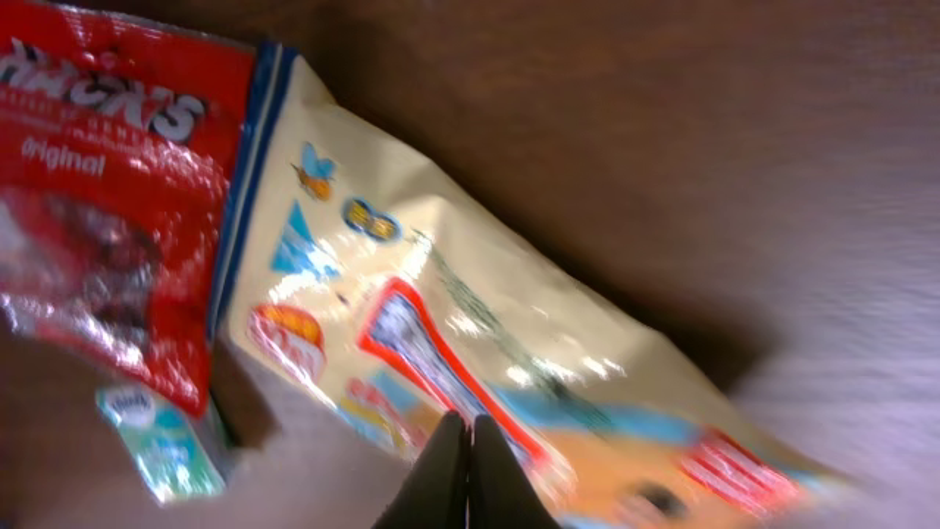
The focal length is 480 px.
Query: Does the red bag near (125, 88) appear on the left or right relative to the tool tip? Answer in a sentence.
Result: Relative to the gripper, the red bag near (125, 88) is on the left.
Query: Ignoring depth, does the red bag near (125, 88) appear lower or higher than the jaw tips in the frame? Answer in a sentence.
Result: The red bag near (125, 88) is higher in the frame.
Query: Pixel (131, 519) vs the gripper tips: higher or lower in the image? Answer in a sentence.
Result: In the image, pixel (131, 519) appears lower than the gripper tips.
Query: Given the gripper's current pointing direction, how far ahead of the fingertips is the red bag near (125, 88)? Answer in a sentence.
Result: Along the gripper's pointing direction, the red bag near (125, 88) lies ahead of the fingertips by 0.117m.
